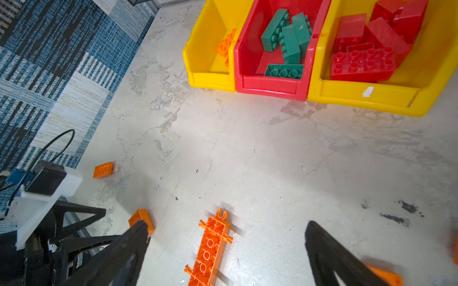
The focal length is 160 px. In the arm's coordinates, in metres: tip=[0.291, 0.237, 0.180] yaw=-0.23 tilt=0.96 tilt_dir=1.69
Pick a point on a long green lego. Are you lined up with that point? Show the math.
Long green lego: at (288, 41)
Going straight down, the gripper lands at: (274, 222)
Offset right in the image ≈ 0.063 m
Offset up in the image ≈ 0.261 m
Image right, in the arm's axes = (cos(yaw), sin(yaw)) = (cos(-0.23), sin(-0.23)) = (0.974, -0.228)
Image up, in the arm's axes = (-sin(yaw), cos(yaw)) = (0.228, 0.974)
Move = offset right × image right + offset up × image up = 0.063 × (0.974, -0.228) + 0.261 × (0.228, 0.974) = (0.121, 0.240) m
New position = tip + move = (0.291, 0.237) + (0.121, 0.240) = (0.412, 0.477) m
Distance to move = √(0.121² + 0.240²) = 0.269 m
Lined up (within 0.02 m)? 0.269 ≥ 0.02, so no
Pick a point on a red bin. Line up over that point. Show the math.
Red bin: at (252, 60)
Going straight down, the gripper lands at: (274, 222)
Offset right in the image ≈ -0.002 m
Offset up in the image ≈ 0.255 m
Image right, in the arm's axes = (cos(yaw), sin(yaw)) = (cos(-0.23), sin(-0.23)) = (0.974, -0.228)
Image up, in the arm's axes = (-sin(yaw), cos(yaw)) = (0.228, 0.974)
Move = offset right × image right + offset up × image up = -0.002 × (0.974, -0.228) + 0.255 × (0.228, 0.974) = (0.056, 0.249) m
New position = tip + move = (0.291, 0.237) + (0.056, 0.249) = (0.347, 0.486) m
Distance to move = √(0.056² + 0.249²) = 0.255 m
Lined up before the move (within 0.02 m)? 0.255 ≥ 0.02, so no
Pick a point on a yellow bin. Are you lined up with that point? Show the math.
Yellow bin: at (406, 95)
Going straight down, the gripper lands at: (274, 222)
Offset right in the image ≈ 0.165 m
Offset up in the image ≈ 0.121 m
Image right, in the arm's axes = (cos(yaw), sin(yaw)) = (cos(-0.23), sin(-0.23)) = (0.974, -0.228)
Image up, in the arm's axes = (-sin(yaw), cos(yaw)) = (0.228, 0.974)
Move = offset right × image right + offset up × image up = 0.165 × (0.974, -0.228) + 0.121 × (0.228, 0.974) = (0.188, 0.080) m
New position = tip + move = (0.291, 0.237) + (0.188, 0.080) = (0.479, 0.317) m
Distance to move = √(0.188² + 0.080²) = 0.204 m
Lined up (within 0.02 m)? 0.204 ≥ 0.02, so no
